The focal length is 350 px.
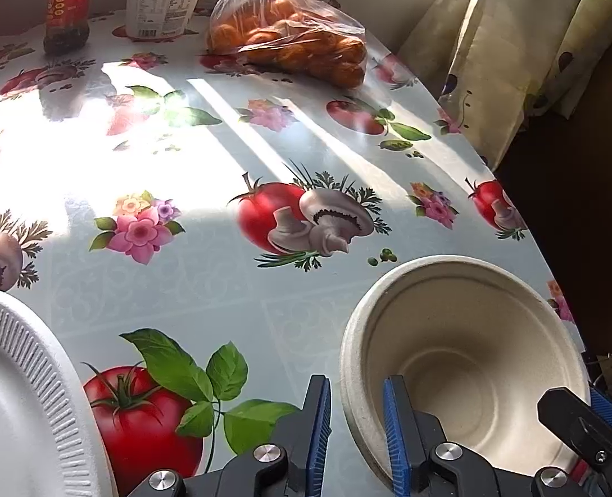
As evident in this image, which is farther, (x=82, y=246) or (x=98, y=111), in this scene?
(x=98, y=111)

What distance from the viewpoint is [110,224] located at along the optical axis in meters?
0.190

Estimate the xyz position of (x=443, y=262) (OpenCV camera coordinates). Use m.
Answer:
(0.068, 0.006, 0.162)

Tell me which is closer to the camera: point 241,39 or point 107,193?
point 107,193

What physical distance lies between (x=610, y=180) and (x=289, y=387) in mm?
961

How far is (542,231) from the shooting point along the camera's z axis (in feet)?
2.721

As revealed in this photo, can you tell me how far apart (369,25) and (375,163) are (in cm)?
51.2

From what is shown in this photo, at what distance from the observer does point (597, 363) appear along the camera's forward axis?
0.832ft

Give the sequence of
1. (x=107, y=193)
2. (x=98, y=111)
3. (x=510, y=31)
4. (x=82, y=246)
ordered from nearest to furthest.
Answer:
(x=82, y=246) < (x=107, y=193) < (x=98, y=111) < (x=510, y=31)

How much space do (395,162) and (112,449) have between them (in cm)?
32.4

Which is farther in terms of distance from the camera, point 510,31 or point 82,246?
point 510,31

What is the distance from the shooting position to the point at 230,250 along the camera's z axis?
20.7cm

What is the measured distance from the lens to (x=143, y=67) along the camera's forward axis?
314 millimetres

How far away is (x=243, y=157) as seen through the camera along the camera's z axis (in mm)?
262

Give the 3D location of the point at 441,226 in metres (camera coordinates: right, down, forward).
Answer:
(0.119, -0.022, 0.289)

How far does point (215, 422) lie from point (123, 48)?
0.431m

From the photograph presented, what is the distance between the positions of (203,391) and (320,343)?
70 millimetres

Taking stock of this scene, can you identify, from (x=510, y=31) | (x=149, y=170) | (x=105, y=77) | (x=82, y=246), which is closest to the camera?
(x=82, y=246)

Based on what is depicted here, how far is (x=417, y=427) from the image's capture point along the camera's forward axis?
3.18 inches

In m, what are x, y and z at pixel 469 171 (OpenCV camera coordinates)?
(0.185, -0.096, 0.362)

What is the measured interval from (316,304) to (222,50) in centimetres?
33.4

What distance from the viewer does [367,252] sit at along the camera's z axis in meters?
0.240

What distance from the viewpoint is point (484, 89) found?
1.573 feet
